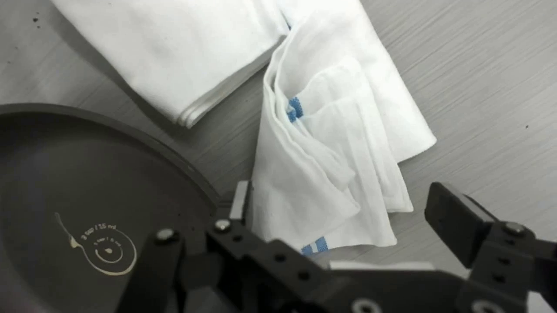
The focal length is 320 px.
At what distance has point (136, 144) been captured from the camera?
0.280 m

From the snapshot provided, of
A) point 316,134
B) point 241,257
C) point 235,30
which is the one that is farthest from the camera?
point 316,134

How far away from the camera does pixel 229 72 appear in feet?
0.779

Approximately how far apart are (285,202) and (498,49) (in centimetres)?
20.4

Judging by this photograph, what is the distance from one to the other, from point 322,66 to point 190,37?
0.102 meters

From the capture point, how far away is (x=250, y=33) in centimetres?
23.3

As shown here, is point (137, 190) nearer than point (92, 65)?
No

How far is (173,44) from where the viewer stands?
0.789 feet

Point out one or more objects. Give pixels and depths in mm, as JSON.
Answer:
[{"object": "towel", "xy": [322, 173], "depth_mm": 241}, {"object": "dark pan", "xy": [82, 173], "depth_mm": 301}]

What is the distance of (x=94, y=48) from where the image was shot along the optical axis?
27.1 cm

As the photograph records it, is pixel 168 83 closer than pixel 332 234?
Yes

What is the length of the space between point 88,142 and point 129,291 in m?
0.249

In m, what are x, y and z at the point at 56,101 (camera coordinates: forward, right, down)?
(0.288, -0.201, -0.051)

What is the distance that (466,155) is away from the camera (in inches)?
10.94

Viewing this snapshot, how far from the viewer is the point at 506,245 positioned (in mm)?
108

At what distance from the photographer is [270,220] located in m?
0.264

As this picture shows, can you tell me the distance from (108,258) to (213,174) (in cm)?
15.0

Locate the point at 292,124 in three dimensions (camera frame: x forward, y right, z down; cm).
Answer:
(24.7, 1.0, -2.5)
